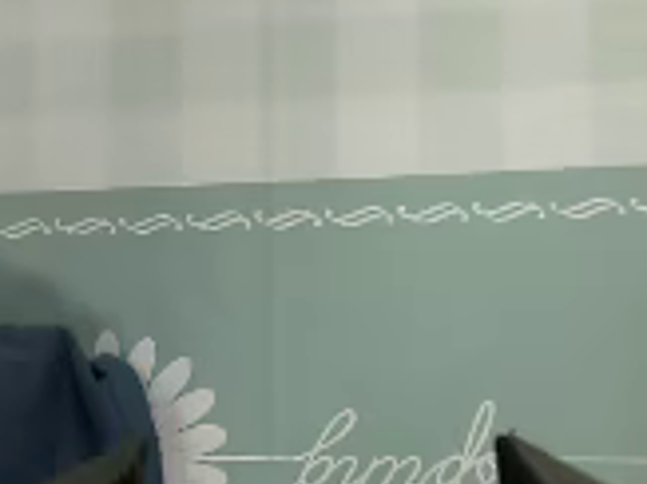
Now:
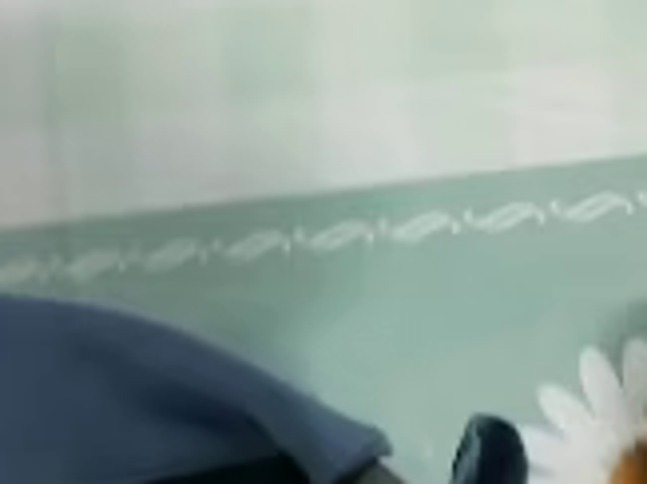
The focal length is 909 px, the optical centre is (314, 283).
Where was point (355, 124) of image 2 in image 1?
[536, 115]
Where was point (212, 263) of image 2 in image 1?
[398, 226]
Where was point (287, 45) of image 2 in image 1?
[481, 44]
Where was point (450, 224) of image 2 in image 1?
[616, 208]
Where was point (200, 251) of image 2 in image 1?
[387, 214]
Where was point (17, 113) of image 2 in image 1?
[242, 88]
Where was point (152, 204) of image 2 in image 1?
[350, 172]
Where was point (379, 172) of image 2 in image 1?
[554, 157]
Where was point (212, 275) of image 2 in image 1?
[397, 237]
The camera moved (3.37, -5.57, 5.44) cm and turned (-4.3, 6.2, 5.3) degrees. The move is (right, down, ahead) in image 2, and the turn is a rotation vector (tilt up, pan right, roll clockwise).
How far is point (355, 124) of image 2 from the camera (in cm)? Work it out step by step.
Match in image 1: (536, 115)
Lens distortion: small
With the camera's turn undone = (536, 115) rotated by (4.3, -6.2, -5.3) degrees = (418, 32)
Parallax in y = 32 - 124 = -92 px
Pixels from centre = 32 - 283 = -251 px
Depth = (focal length · move down - pixels from centre · move ahead) / parallax = (909 · (-5.57) - (-251) · 5.44) / (-92) = (-5063.13 - (-1365.44)) / (-92) = -3697.69 / (-92) = 40.2 cm
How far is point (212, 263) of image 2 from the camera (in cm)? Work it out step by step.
Match in image 1: (398, 226)
Lens distortion: small
With the camera's turn undone = (398, 226) rotated by (4.3, -6.2, -5.3) degrees = (291, 154)
Parallax in y = 154 - 263 = -109 px
Pixels from centre = 154 - 283 = -129 px
Depth = (focal length · move down - pixels from centre · move ahead) / parallax = (909 · (-5.57) - (-129) · 5.44) / (-109) = (-5063.13 - (-701.76)) / (-109) = -4361.37 / (-109) = 40.0 cm
